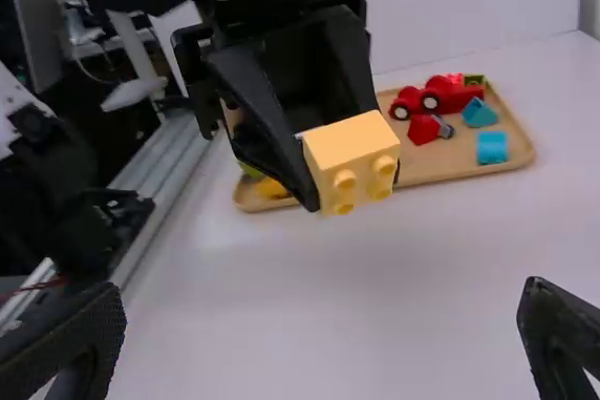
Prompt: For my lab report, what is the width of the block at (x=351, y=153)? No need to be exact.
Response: Around 3 centimetres, I'd say.

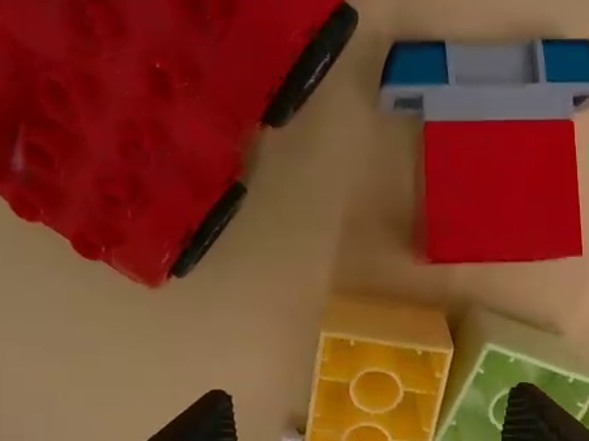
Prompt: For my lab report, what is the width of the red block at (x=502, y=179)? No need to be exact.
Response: Around 3 centimetres, I'd say.

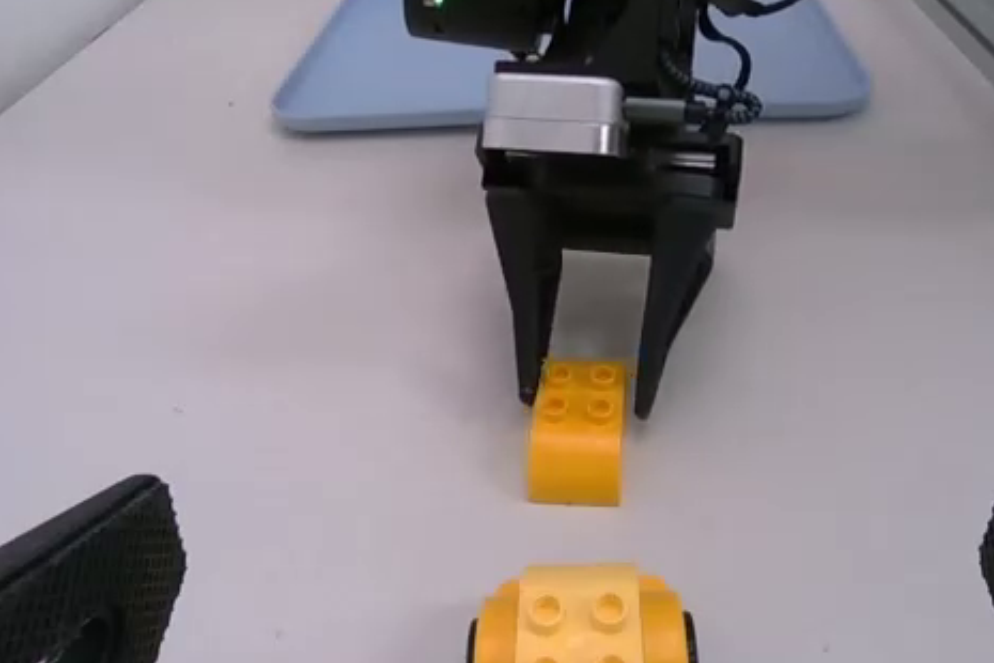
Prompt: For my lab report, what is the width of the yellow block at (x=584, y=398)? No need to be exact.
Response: Around 3 centimetres, I'd say.

